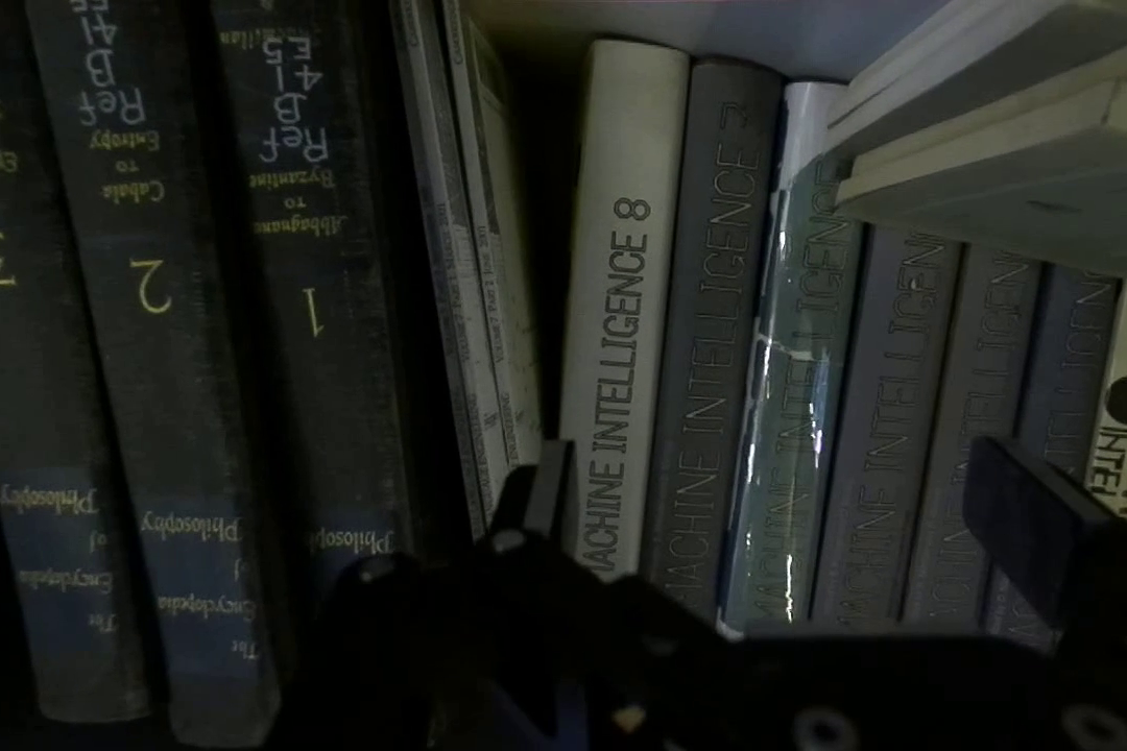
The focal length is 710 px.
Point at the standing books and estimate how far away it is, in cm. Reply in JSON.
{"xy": [885, 397], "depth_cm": 31.5}
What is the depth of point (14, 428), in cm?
23.2
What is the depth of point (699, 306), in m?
0.310
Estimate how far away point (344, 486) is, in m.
0.243
